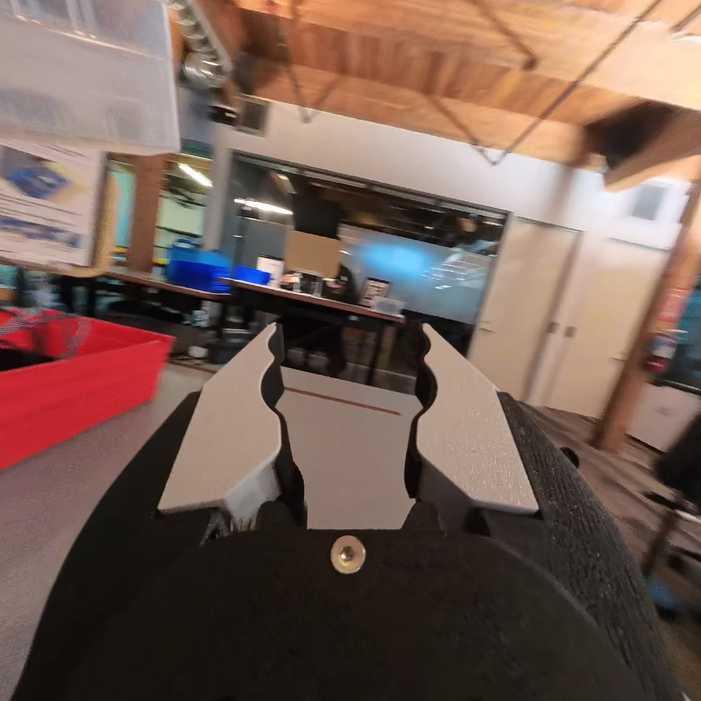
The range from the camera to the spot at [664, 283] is 2655 millimetres.
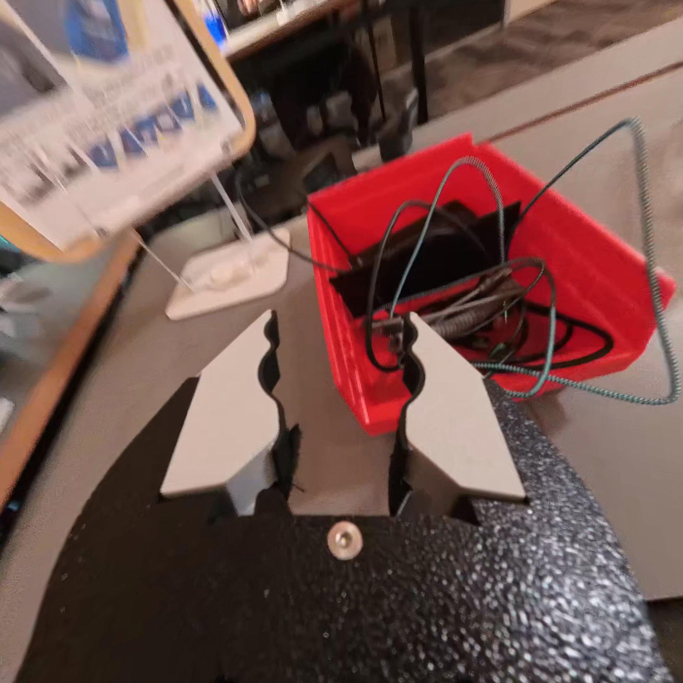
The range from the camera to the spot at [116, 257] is 602 millimetres.
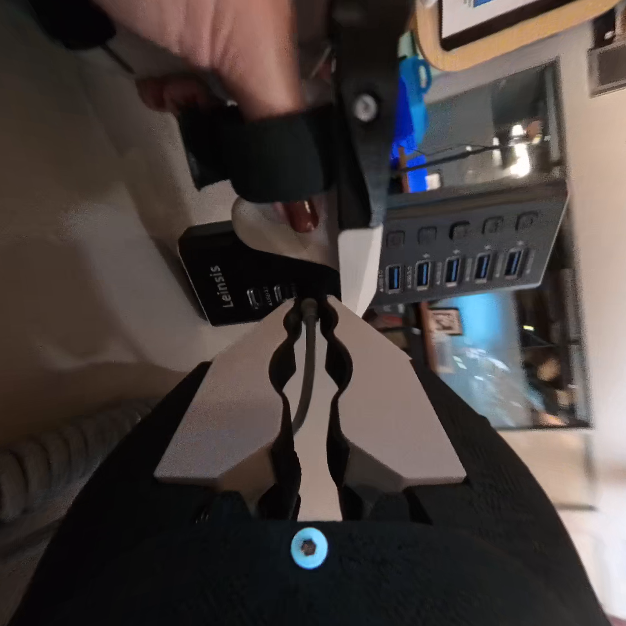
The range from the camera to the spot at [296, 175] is 99 millimetres.
